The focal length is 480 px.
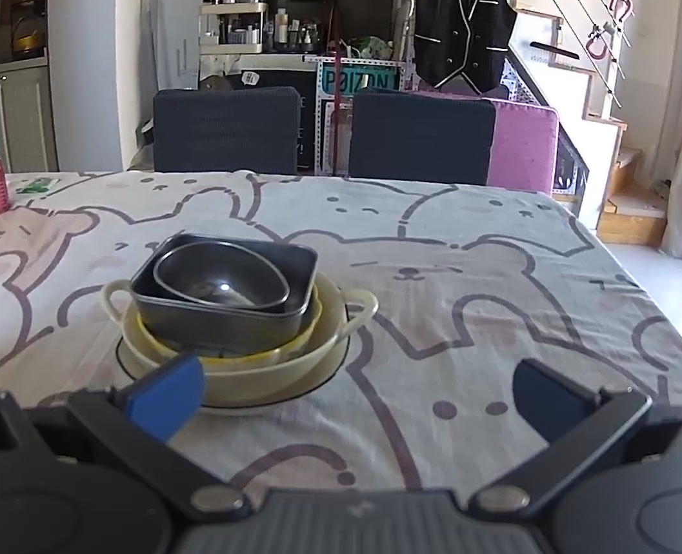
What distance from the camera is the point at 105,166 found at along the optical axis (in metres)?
2.318

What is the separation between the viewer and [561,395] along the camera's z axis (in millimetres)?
101

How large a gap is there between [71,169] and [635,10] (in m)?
3.465

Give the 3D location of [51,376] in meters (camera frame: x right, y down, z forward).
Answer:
(-0.259, 0.092, 0.369)

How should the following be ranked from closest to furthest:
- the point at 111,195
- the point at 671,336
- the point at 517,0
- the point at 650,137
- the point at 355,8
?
the point at 671,336, the point at 111,195, the point at 517,0, the point at 355,8, the point at 650,137

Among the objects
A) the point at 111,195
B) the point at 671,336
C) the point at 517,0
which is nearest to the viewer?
the point at 671,336

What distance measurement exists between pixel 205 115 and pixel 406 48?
1.264m

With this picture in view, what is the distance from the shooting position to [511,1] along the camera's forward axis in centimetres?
183.6

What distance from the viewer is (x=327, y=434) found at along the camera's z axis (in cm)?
34.7

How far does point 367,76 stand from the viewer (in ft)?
6.899

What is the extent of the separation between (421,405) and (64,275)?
43.6 centimetres

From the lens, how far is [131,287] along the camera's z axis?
33.3 cm

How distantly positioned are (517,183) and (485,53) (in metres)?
0.619

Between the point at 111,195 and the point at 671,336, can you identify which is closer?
the point at 671,336

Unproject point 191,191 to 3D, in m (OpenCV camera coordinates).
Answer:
(-0.249, -0.139, 0.762)

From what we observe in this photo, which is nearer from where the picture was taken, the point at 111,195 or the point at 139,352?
the point at 139,352

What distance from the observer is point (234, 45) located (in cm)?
211.2

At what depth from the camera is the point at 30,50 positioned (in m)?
2.009

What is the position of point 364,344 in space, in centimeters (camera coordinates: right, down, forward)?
(2.2, 6.3, 44.5)

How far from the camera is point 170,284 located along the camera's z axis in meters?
0.362

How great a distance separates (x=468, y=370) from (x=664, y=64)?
10.079 ft

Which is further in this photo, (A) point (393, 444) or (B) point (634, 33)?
(B) point (634, 33)

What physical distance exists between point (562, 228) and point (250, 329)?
57.1 centimetres
